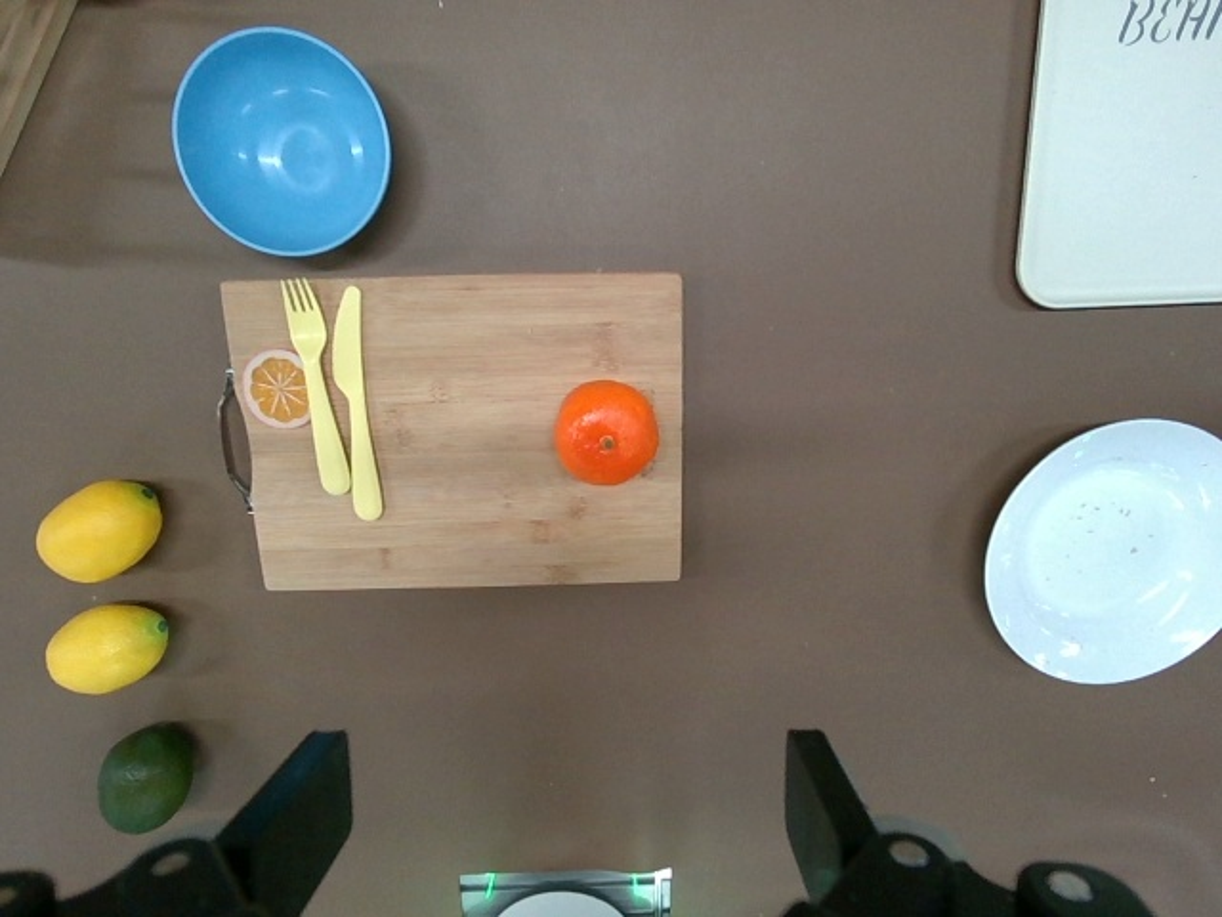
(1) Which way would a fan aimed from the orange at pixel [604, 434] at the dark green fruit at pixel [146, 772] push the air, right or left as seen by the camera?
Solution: left
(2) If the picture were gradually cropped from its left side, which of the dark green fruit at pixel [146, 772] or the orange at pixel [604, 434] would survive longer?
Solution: the orange
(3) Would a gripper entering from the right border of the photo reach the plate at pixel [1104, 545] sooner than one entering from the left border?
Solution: yes
